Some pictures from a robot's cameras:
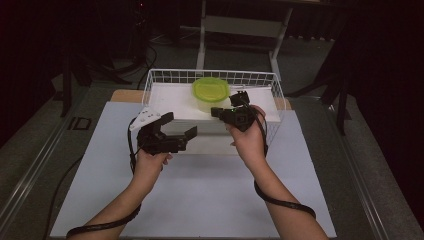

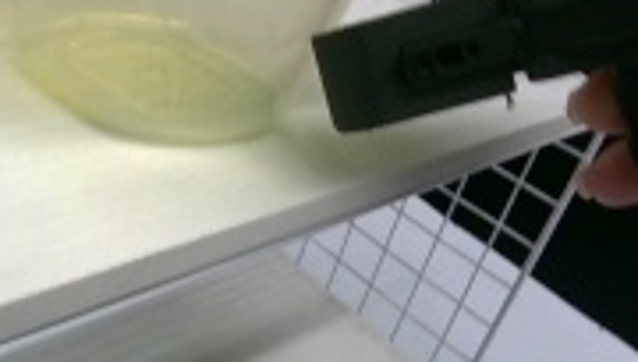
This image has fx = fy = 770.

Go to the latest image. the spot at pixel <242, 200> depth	0.174 meters
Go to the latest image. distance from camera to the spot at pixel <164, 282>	0.153 meters
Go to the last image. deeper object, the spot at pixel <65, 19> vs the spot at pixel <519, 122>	the spot at pixel <519, 122>
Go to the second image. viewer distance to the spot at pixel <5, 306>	0.124 meters
